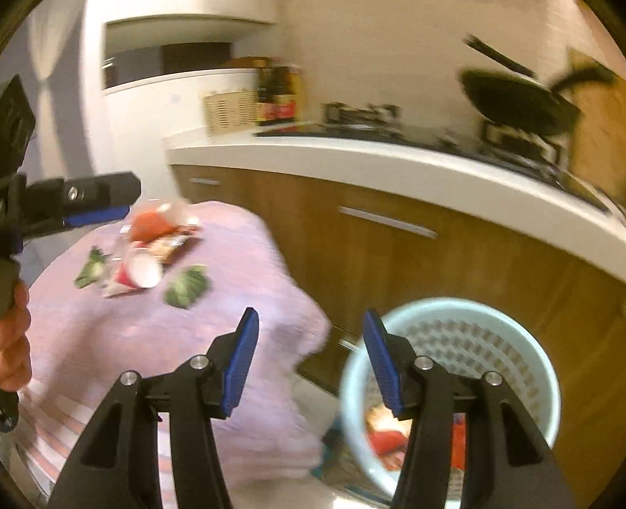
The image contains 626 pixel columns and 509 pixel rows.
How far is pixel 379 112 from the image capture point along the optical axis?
55.3 centimetres

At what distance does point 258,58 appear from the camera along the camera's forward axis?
2.566 feet

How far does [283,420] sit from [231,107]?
0.850 metres

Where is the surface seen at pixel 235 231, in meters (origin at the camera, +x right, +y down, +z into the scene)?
(-0.117, -0.036, 0.363)

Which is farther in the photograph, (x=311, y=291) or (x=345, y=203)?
(x=311, y=291)

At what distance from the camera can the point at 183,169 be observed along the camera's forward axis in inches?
25.46

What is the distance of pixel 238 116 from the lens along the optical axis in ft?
2.393

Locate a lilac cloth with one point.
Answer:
(91, 338)

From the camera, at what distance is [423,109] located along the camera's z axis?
679 millimetres

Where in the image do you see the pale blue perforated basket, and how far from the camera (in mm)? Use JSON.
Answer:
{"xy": [492, 338], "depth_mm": 272}

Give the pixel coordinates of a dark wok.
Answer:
(516, 99)

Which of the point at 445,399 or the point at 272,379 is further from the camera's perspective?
the point at 272,379

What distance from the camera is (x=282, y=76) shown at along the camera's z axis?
2.590 ft

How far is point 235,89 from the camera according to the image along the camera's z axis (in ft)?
2.430

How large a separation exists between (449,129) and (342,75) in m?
0.451

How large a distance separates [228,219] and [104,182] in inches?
12.33

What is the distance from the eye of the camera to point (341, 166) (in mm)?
337

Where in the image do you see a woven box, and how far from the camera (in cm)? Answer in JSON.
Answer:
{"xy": [230, 108], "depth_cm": 69.3}

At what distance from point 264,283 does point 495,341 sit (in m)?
0.327

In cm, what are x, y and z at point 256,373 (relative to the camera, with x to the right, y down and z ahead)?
(-4.9, 10.3, 19.3)

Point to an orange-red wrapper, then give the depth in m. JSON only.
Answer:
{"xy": [151, 228], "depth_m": 0.321}

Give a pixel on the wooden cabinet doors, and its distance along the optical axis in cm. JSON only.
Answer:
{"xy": [455, 274], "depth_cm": 32.0}
